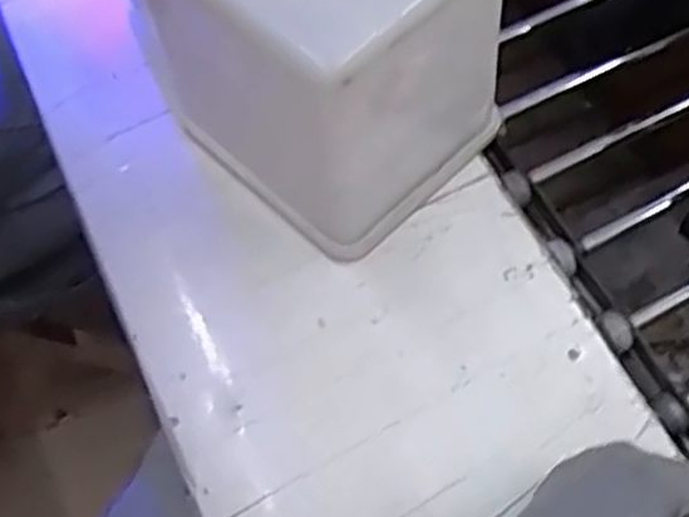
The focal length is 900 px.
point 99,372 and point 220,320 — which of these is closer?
point 220,320

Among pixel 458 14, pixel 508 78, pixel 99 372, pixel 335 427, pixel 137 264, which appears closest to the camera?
pixel 458 14

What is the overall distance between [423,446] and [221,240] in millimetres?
170

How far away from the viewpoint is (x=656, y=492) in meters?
0.391

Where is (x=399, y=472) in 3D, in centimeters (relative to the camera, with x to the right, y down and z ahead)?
(2.9, 11.0, 46.6)

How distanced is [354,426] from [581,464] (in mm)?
121

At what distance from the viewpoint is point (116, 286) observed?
1.742ft

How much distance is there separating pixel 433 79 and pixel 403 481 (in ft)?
0.677

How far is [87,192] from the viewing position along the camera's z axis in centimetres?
56.2

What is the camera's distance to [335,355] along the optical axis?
0.496 m

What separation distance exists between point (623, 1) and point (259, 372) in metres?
0.376

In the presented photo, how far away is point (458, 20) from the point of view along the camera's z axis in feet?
1.429

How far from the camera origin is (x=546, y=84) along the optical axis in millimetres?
613

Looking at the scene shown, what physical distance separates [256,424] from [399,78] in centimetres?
19.6

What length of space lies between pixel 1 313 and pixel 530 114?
0.603 metres

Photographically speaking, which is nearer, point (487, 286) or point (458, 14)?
point (458, 14)

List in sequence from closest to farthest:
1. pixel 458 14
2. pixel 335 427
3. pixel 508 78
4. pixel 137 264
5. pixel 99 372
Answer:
pixel 458 14 < pixel 335 427 < pixel 137 264 < pixel 508 78 < pixel 99 372

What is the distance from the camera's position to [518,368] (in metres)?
0.485

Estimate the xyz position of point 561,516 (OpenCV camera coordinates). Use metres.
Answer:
(0.098, 0.116, 0.401)

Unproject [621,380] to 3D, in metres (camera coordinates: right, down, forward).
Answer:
(0.151, 0.067, 0.479)

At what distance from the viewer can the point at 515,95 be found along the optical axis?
1.989 ft

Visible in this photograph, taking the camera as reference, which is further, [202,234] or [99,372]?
[99,372]

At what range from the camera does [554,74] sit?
0.617 m
